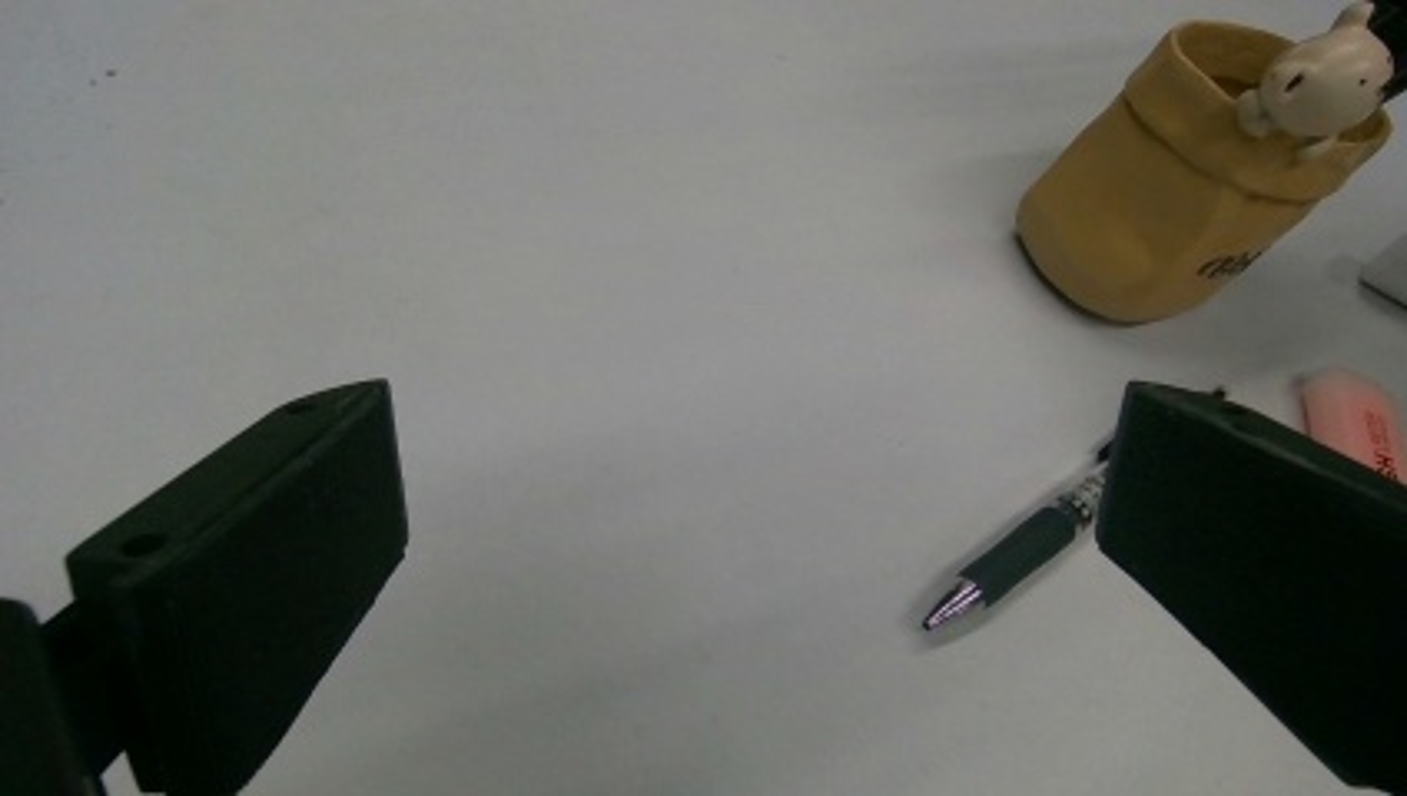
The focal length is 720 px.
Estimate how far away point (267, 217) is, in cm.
20.9
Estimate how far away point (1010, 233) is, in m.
0.27
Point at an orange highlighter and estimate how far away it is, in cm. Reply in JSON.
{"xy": [1352, 412], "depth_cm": 23.4}
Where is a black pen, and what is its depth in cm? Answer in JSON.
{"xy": [1013, 562], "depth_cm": 18.3}
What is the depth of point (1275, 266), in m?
0.29
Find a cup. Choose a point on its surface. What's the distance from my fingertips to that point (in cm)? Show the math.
Where the fingertips would meet: pixel (768, 439), depth ≈ 11.2 cm
Cup: pixel (1163, 213), depth ≈ 22.2 cm
Forward = object depth − fingertip depth = 22.2 − 11.2 = 11.0 cm
Right of the fingertips ≈ 13.3 cm
Down from the fingertips ≈ -6.4 cm
Total distance = √(forward² + right² + down²) = √(11.0² + 13.3² + (-6.4)²) = 18.4 cm
